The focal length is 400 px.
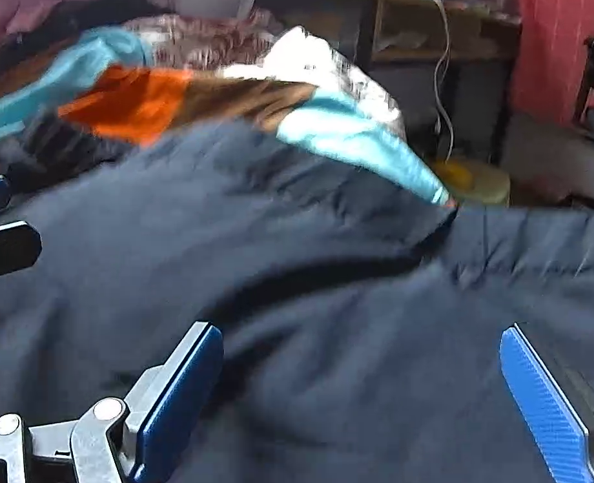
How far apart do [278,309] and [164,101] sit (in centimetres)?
43.4

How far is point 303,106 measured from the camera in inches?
17.21

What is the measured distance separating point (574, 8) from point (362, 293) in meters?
1.565

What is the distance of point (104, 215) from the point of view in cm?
17.1

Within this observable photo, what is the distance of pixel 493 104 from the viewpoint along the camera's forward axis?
145.5cm

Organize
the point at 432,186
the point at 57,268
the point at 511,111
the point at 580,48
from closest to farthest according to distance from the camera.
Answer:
the point at 57,268
the point at 432,186
the point at 580,48
the point at 511,111

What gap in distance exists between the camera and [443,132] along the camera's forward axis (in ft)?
2.639

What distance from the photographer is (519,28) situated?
3.595 feet

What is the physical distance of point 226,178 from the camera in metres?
0.183

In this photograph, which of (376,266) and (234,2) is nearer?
(376,266)

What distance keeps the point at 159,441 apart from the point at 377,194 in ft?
0.488

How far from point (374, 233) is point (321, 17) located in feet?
2.308

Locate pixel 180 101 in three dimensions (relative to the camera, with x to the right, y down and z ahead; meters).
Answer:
(-0.157, -0.178, 0.479)

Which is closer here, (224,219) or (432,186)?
(224,219)

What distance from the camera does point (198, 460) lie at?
109 mm

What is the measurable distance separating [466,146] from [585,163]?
1.834 feet

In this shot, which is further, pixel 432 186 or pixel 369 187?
pixel 432 186

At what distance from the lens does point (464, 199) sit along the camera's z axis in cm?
76.4

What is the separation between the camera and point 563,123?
4.042 feet

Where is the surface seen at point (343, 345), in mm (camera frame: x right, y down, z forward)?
(16, 37, 137)

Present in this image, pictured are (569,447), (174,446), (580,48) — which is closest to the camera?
(569,447)

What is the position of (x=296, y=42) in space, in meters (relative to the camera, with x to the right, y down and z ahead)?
(-0.012, -0.364, 0.666)
